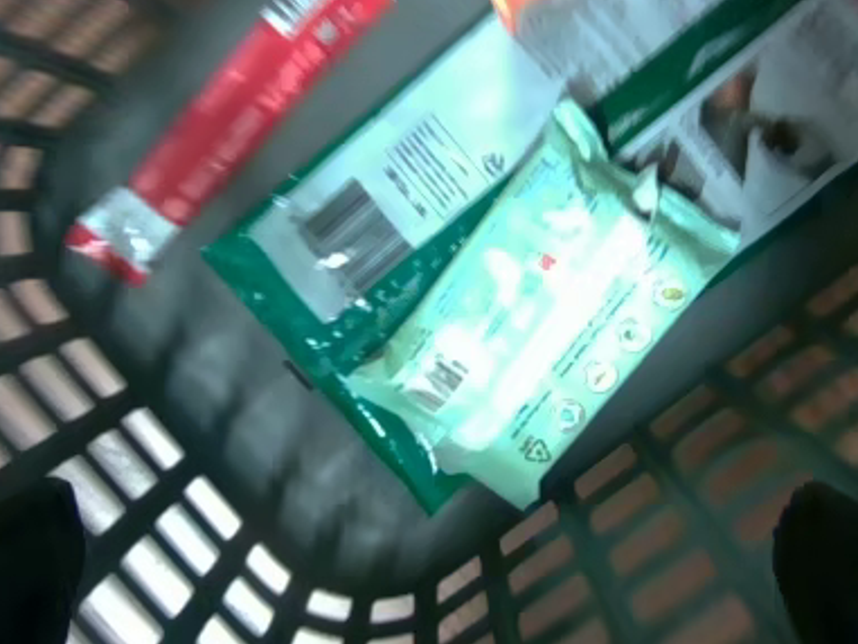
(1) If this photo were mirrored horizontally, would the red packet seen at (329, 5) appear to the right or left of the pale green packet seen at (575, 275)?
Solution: right
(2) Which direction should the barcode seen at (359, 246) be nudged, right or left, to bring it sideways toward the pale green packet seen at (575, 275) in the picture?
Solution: right
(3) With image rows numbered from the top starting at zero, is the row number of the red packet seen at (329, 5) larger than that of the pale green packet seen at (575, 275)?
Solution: no
